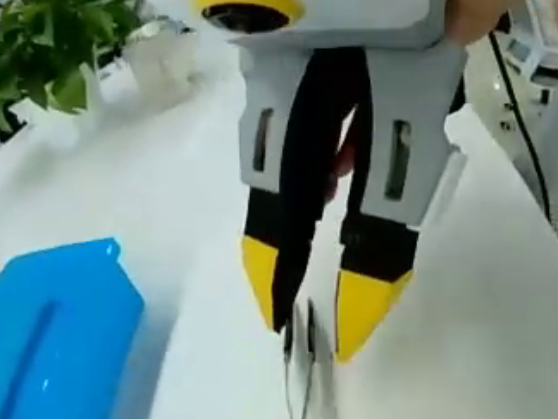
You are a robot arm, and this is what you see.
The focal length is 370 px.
the tweezers at <297, 380> z distance from camera: 16.3 cm
the surface at <126, 7> z distance from camera: 51.1 cm
the surface at <531, 40> z distance from camera: 145.4 cm
the surface at <142, 75> z distance from camera: 52.9 cm
the surface at <290, 26> z distance from camera: 8.8 cm
the surface at <347, 399> z distance from camera: 14.9 cm
the surface at <197, 219> observed depth: 28.6 cm
